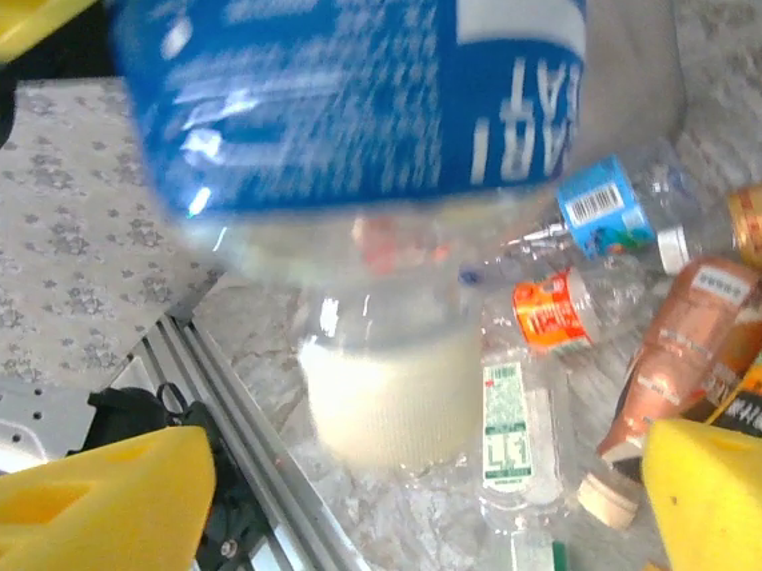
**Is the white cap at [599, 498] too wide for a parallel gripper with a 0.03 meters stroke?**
nope

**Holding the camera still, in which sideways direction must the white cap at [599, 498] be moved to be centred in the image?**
left

